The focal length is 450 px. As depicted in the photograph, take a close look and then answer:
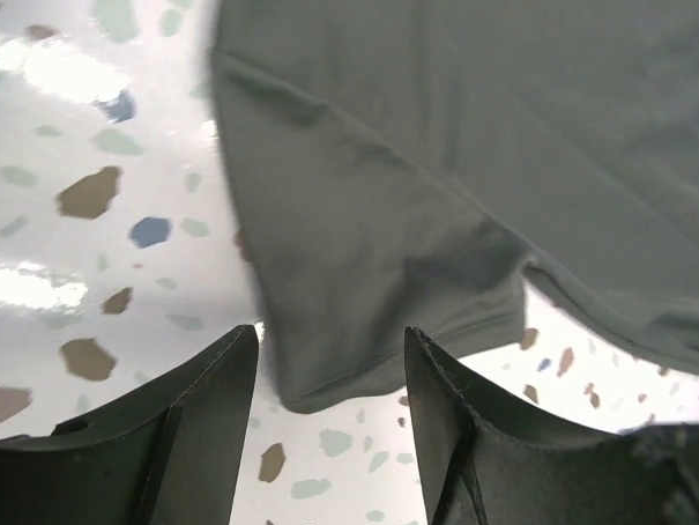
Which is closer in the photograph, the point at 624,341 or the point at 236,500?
the point at 236,500

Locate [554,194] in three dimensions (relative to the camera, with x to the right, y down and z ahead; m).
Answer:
(0.121, -0.040, 0.265)

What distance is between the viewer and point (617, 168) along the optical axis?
28.3 centimetres

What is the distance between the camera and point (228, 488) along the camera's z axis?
113 mm

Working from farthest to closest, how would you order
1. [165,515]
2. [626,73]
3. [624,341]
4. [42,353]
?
[624,341] > [626,73] > [42,353] > [165,515]

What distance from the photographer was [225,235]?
0.642ft

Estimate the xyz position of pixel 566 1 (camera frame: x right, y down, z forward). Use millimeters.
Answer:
(121, -146, 248)

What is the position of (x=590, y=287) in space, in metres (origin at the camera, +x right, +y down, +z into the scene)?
(0.157, 0.016, 0.289)

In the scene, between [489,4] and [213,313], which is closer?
[213,313]

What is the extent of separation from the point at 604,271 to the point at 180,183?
0.26 m

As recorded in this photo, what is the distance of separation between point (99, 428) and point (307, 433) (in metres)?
0.17

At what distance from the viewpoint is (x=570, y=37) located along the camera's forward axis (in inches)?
9.94

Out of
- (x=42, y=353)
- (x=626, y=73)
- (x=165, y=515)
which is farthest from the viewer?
(x=626, y=73)

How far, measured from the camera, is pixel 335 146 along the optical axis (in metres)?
0.21

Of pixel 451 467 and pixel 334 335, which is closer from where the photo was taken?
pixel 451 467

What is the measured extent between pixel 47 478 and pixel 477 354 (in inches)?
9.52

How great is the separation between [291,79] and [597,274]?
0.23m

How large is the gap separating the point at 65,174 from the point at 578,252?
0.28 meters

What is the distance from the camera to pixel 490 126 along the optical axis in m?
0.24

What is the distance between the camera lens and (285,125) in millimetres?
198

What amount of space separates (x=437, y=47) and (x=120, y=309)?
189mm

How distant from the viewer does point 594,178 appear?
276 millimetres

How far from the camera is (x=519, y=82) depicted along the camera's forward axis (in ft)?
0.80
